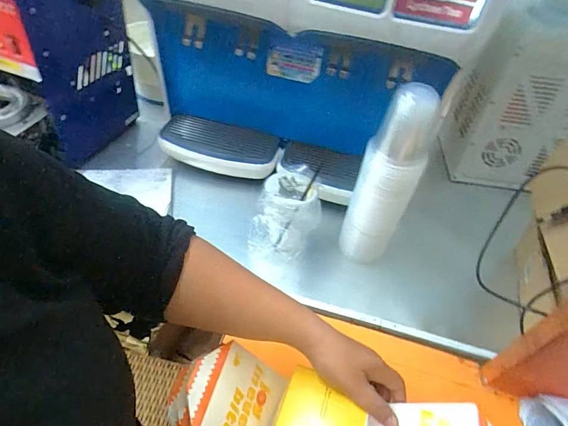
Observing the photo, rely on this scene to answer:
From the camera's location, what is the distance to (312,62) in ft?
2.160

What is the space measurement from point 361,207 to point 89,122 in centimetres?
60.3

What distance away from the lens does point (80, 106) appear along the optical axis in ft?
2.452

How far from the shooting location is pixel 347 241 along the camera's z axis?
2.188 ft

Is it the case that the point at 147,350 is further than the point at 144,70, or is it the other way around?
the point at 144,70

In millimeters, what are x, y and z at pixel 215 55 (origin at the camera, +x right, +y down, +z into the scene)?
(-129, -297, 687)

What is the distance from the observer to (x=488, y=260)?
672 millimetres

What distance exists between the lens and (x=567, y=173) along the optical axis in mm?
492

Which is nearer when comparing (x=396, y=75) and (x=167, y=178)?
(x=396, y=75)

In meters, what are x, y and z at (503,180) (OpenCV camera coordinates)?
(0.518, -0.076, 0.858)

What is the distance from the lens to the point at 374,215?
0.614m

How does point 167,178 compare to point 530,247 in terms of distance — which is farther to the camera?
point 167,178

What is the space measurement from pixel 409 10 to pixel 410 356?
19.67 inches

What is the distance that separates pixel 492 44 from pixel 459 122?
0.190 meters

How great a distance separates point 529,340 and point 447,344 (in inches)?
5.34

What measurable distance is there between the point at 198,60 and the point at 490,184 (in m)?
0.715

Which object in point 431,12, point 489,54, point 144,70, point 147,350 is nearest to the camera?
point 147,350

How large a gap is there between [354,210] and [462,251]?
1.148 feet

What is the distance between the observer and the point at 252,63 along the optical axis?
27.22 inches

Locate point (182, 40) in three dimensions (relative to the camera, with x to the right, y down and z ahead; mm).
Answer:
(-187, -319, 673)

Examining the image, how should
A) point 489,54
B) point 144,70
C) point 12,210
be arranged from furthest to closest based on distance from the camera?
point 144,70, point 489,54, point 12,210

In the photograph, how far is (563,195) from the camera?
1.633ft

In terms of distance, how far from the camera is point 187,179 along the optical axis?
807 mm
